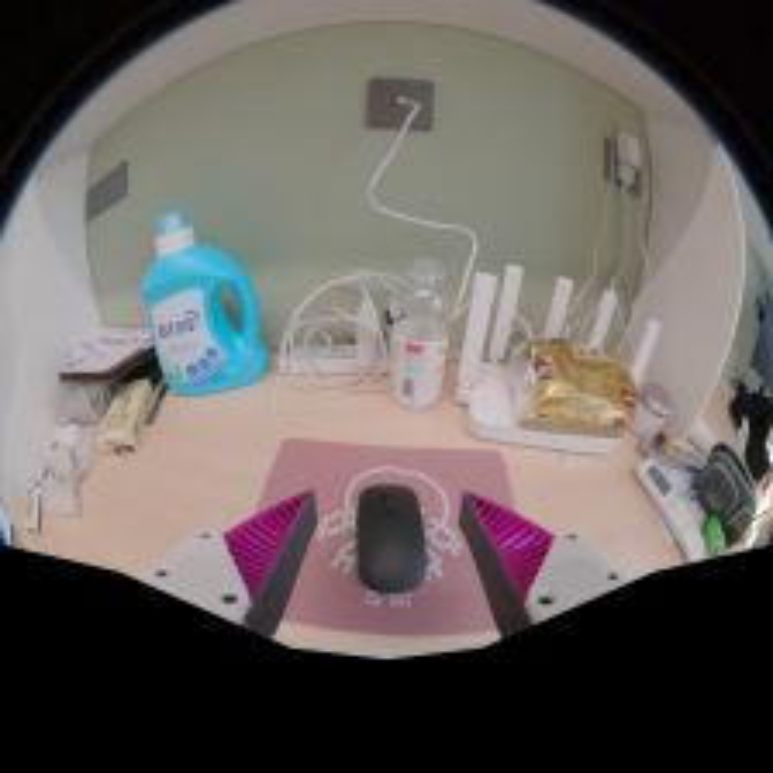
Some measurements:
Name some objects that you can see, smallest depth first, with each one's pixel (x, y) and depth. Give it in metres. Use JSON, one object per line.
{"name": "pink mouse pad", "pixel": [329, 595], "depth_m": 0.204}
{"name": "black computer mouse", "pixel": [388, 519], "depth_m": 0.235}
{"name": "gold foil snack bag", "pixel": [574, 395], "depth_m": 0.303}
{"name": "clear plastic bottle", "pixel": [419, 339], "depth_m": 0.334}
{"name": "white small can", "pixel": [415, 367], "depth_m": 0.348}
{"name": "blue detergent bottle", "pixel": [198, 350], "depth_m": 0.360}
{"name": "white coiled cable", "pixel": [315, 315], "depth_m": 0.469}

